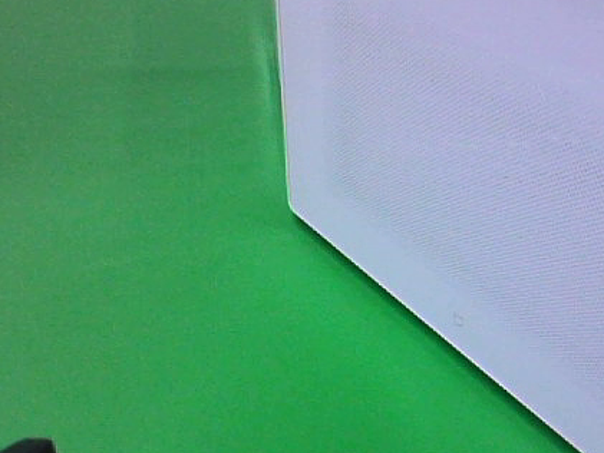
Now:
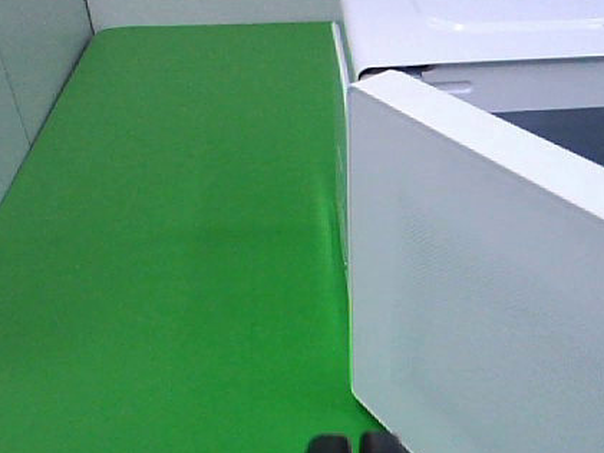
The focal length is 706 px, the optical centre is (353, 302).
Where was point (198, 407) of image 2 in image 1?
[143, 226]
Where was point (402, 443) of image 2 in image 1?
[336, 248]
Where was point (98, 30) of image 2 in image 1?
out of view
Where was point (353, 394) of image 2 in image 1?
[292, 210]
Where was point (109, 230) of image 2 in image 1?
[42, 70]
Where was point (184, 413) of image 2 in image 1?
[130, 231]
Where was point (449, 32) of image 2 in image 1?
out of view
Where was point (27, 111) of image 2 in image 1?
out of view
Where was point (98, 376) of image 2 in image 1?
[42, 201]
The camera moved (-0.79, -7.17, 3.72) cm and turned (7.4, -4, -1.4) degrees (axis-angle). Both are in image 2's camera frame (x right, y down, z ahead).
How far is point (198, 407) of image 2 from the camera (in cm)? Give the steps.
Match in image 1: (143, 226)
Lens distortion: small
With the camera's turn undone = (143, 226) rotated by (-7.4, 4, 1.4) degrees = (198, 314)
Parallax in y = 314 - 407 = -93 px
Pixels from centre = 314 - 302 = 12 px
Depth = (focal length · move down - pixels from centre · move ahead) / parallax = (706 · (-7.17) - 12 · 3.72) / (-93) = (-5062.02 - 44.64) / (-93) = -5106.66 / (-93) = 54.9 cm
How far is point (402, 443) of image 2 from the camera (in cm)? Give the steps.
Match in image 1: (336, 248)
Lens distortion: small
With the camera's turn undone = (336, 248) rotated by (-7.4, 4, 1.4) degrees = (386, 340)
Parallax in y = 340 - 443 = -103 px
Pixels from centre = 340 - 302 = 38 px
Depth = (focal length · move down - pixels from centre · move ahead) / parallax = (706 · (-7.17) - 38 · 3.72) / (-103) = (-5062.02 - 141.36) / (-103) = -5203.38 / (-103) = 50.5 cm
